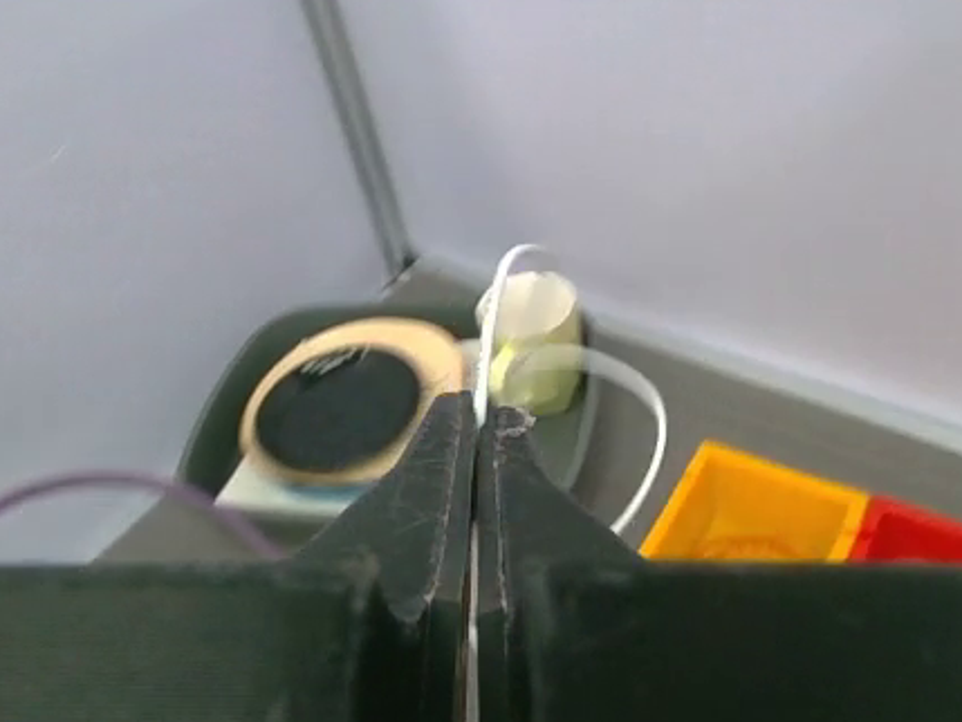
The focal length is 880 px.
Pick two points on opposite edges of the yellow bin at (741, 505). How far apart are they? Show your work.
Actual size ≈ 11.7 cm
Opposite edges: (671, 495), (846, 554)
Size in the image = √((846 - 671)² + (554 - 495)²) = 185 px
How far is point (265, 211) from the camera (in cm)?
89.3
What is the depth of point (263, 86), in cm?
84.6
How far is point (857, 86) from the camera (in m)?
0.596
